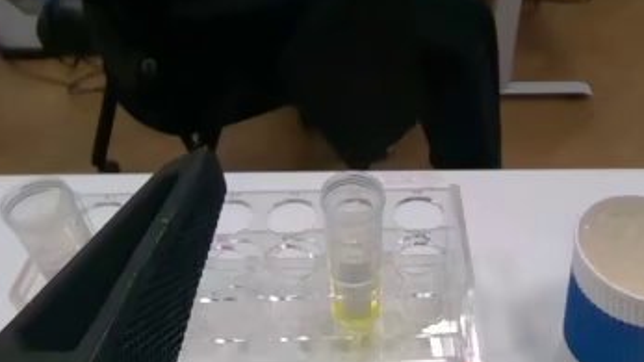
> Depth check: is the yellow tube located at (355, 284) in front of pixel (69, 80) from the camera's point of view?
yes
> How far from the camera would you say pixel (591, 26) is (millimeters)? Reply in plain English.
Pixel (591, 26) is at a depth of 2070 mm.
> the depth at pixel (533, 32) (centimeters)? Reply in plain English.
In camera coordinates, pixel (533, 32) has a depth of 206.1 cm.
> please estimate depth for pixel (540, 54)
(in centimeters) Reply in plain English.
In camera coordinates, pixel (540, 54) has a depth of 195.2 cm.
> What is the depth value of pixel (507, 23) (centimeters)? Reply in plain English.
The depth of pixel (507, 23) is 160.5 cm.
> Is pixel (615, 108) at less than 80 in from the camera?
yes
